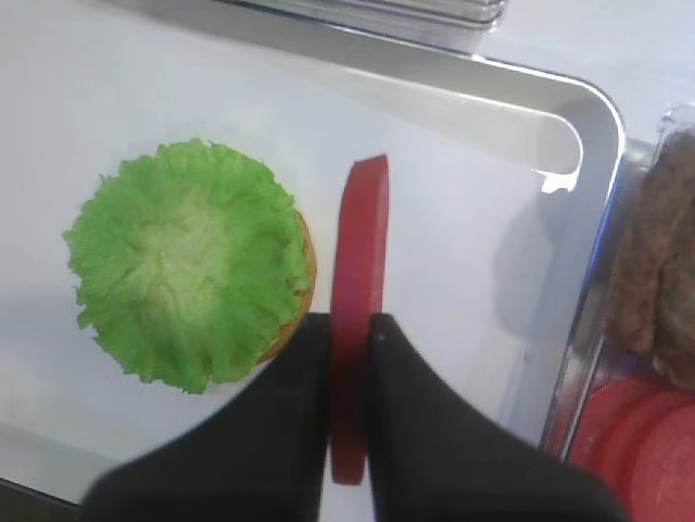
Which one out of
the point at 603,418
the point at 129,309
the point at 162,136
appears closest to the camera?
the point at 603,418

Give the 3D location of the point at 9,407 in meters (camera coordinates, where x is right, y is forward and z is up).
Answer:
(-0.180, 0.282, -0.086)

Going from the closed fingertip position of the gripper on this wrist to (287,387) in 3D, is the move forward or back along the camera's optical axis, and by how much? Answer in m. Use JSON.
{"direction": "back", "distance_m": 0.039}

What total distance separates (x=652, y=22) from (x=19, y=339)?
0.359 metres

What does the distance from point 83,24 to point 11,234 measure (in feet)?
0.386

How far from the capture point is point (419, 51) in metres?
0.245

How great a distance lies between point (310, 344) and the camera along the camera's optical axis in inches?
3.94

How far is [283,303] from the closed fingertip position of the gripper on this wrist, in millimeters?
129

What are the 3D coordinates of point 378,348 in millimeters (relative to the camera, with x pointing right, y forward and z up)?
(5, 99, -19)

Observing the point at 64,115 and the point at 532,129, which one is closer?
the point at 532,129

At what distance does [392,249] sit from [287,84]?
0.101m

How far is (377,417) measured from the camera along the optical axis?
0.093 m

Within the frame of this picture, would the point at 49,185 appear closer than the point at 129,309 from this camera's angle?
No

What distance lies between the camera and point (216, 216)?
252 millimetres

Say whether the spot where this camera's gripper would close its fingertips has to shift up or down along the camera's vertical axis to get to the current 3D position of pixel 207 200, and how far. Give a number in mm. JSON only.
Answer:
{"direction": "up", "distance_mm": 46}

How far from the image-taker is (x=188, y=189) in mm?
254

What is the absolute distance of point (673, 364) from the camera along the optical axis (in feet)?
0.664

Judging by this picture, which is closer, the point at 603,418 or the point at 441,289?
the point at 603,418

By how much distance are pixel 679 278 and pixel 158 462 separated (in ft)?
0.630

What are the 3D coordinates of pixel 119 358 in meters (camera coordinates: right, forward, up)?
(-0.111, 0.258, -0.055)

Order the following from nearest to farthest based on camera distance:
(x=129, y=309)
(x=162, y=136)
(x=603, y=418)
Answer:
1. (x=603, y=418)
2. (x=129, y=309)
3. (x=162, y=136)

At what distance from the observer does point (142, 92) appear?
280mm

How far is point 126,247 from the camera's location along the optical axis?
25.8cm

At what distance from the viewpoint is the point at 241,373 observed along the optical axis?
24.9 centimetres

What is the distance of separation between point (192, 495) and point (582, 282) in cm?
21.8

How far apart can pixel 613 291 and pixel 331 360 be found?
0.418 feet

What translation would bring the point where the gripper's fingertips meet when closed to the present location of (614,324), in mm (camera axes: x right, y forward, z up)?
(94, 66, -3)
